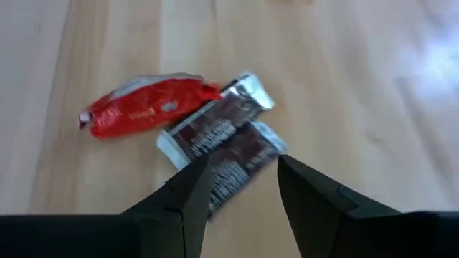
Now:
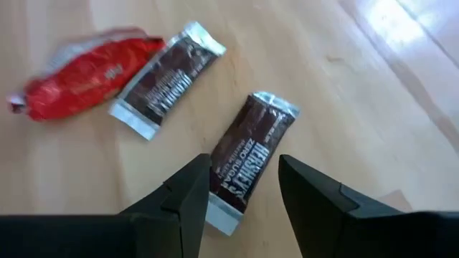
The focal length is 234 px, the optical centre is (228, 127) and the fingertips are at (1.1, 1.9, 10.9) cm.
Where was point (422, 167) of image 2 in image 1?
out of view
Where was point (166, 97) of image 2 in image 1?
[209, 143]
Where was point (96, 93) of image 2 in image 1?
[149, 121]
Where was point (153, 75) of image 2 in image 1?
[202, 120]
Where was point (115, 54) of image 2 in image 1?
[173, 91]
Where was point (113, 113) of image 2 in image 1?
[160, 146]
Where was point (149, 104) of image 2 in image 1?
[192, 146]
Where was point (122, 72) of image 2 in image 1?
[176, 108]
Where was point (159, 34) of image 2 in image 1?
[216, 82]
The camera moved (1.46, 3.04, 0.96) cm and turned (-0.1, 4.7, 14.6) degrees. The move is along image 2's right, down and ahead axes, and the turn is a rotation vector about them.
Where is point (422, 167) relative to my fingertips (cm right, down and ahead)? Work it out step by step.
Match in image 1: out of view, so can't triangulate
Depth by eye ≈ 12.8 cm
Right of the camera = (x - centre x) × depth / focal length = (422 - 228) × 12.8 / 234 = 10.6 cm
Down from the camera = (y - centre y) × depth / focal length = (167 - 127) × 12.8 / 234 = 2.2 cm
From the fingertips = (right, down, depth) - fingertips = (10.6, 2.2, 12.8) - (1.1, 1.9, 10.9) = (9.5, 0.3, 1.9) cm
Between the fingers? no
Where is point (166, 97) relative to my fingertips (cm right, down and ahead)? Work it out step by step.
Match in image 1: (209, 143)
Lens distortion: small
With the camera's turn undone = (209, 143) rotated by (0.1, -4.7, -14.6) degrees = (194, 150)
Parallax in y = 150 - 97 = 53 px
Pixels from centre = 150 - 127 = 23 px
Depth = (focal length × move down - pixels from centre × move ahead) / parallax = (234 × 3.04 - 23 × 0.96) / 53 = (711.36 - 22.08) / 53 = 689.28 / 53 = 13.0 cm
Right of the camera = (x - centre x) × depth / focal length = (166 - 228) × 13.0 / 234 = -3.4 cm
Down from the camera = (y - centre y) × depth / focal length = (97 - 127) × 13.0 / 234 = -1.7 cm
From the fingertips = (right, down, depth) - fingertips = (-3.4, -1.7, 13.0) - (1.1, 1.9, 10.9) = (-4.5, -3.6, 2.1) cm
Between the fingers? no
